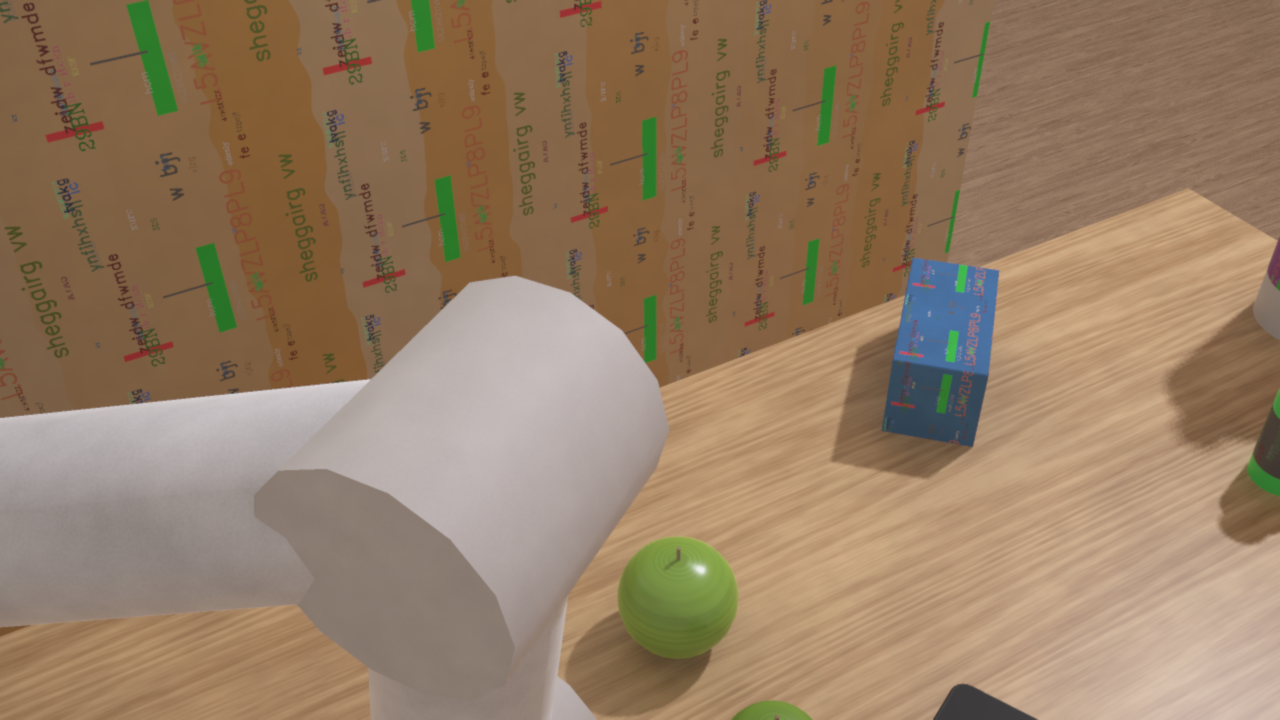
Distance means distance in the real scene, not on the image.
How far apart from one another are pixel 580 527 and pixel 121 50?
714 millimetres

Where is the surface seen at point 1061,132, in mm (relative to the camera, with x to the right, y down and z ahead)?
(1065, -575, 3181)

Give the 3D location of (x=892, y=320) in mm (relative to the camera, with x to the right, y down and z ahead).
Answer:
(213, -33, 1063)

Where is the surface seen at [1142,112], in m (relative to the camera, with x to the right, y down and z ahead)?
(1.300, -0.640, 3.257)

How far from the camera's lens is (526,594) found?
39.0 centimetres

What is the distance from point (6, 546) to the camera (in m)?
0.429

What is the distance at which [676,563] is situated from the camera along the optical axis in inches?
30.18

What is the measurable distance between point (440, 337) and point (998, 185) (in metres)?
2.752

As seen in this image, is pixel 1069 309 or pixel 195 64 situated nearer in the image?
pixel 195 64

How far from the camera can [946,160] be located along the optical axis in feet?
4.910

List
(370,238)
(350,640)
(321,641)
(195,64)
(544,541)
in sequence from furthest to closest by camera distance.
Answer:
(370,238), (195,64), (321,641), (350,640), (544,541)

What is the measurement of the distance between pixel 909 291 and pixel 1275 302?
1.037 ft

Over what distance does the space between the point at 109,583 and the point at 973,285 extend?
71.8cm

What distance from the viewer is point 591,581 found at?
2.779 ft

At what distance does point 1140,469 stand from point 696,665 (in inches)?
14.71

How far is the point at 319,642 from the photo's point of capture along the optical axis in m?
0.810

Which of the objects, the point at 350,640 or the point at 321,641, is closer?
the point at 350,640

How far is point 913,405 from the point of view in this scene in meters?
0.933

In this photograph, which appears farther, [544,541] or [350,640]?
[350,640]

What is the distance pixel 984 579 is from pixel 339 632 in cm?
53.2

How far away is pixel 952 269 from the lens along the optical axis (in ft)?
3.271

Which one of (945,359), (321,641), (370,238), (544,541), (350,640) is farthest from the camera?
(370,238)

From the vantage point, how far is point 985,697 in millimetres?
763
